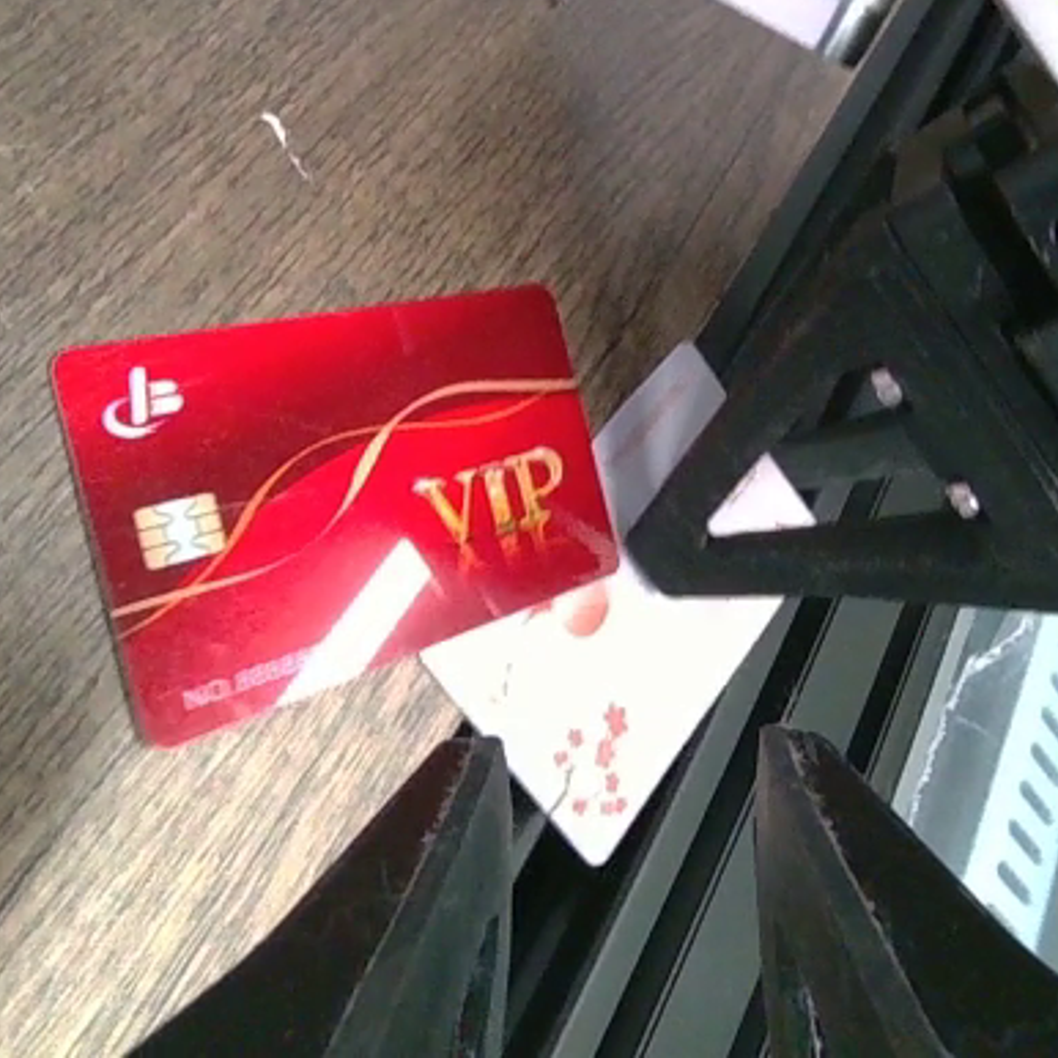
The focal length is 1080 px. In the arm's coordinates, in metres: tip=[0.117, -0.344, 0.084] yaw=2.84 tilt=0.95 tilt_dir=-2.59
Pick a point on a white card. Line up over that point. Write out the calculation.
White card: at (596, 686)
Going straight down, the gripper lands at: (271, 751)
Gap right in the image ≈ 0.060 m
Gap up in the image ≈ 0.007 m
Image right, in the arm's axes = (cos(yaw), sin(yaw)) = (cos(2.84), sin(2.84)) = (-0.955, 0.297)
Image up, in the arm's axes = (-sin(yaw), cos(yaw)) = (-0.297, -0.955)
Move = gap right × image right + gap up × image up = 0.060 × (-0.955, 0.297) + 0.007 × (-0.297, -0.955) = (-0.059, 0.011) m
New position = tip + move = (0.117, -0.344) + (-0.059, 0.011) = (0.058, -0.333) m
Length of the move = √((-0.059)² + 0.011²) = 0.060 m
Lined up to begin with (within 0.02 m)? 0.060 ≥ 0.02, so no
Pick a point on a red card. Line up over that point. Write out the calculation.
Red card: at (327, 494)
Going straight down, the gripper lands at: (271, 751)
Gap right in the image ≈ 0.006 m
Gap up in the image ≈ 0.037 m
Image right, in the arm's axes = (cos(yaw), sin(yaw)) = (cos(2.84), sin(2.84)) = (-0.955, 0.297)
Image up, in the arm's axes = (-sin(yaw), cos(yaw)) = (-0.297, -0.955)
Move = gap right × image right + gap up × image up = 0.006 × (-0.955, 0.297) + 0.037 × (-0.297, -0.955) = (-0.017, -0.034) m
New position = tip + move = (0.117, -0.344) + (-0.017, -0.034) = (0.100, -0.378) m
Length of the move = √((-0.017)² + (-0.034)²) = 0.038 m
Lined up to begin with (within 0.02 m)? 0.038 ≥ 0.02, so no
